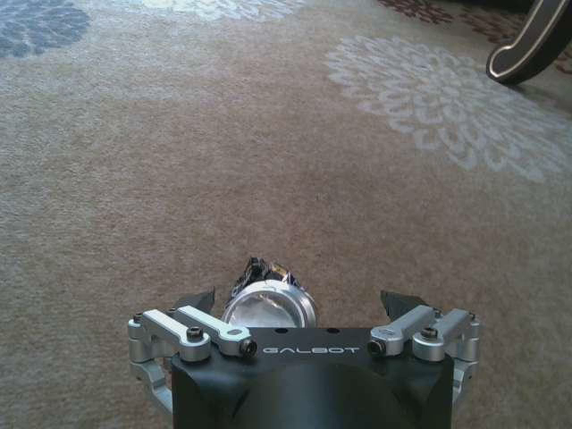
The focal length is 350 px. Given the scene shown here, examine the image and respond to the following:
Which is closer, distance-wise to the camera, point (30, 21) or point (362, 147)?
point (362, 147)

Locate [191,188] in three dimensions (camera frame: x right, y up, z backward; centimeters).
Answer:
(-8.4, 2.7, -32.5)

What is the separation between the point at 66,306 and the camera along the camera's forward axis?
22.9 cm

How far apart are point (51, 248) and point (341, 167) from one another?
283mm

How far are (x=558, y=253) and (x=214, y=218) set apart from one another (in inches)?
13.74

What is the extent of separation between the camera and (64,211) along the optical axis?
28.1cm

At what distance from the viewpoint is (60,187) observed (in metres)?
0.297

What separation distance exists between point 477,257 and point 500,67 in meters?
0.513

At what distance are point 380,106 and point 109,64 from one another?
373 millimetres

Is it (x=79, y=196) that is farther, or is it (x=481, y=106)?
(x=481, y=106)

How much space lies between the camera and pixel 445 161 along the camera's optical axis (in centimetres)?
43.6

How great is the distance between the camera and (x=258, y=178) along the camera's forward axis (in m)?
0.352

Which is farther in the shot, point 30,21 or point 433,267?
point 30,21

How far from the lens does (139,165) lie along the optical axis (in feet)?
1.093

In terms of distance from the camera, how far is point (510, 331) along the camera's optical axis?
0.280m

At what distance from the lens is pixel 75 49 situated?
1.513ft

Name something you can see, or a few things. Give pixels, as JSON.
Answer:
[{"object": "small silvery can", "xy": [269, 305]}]

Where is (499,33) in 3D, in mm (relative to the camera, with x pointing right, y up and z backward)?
(571, 482, -904)
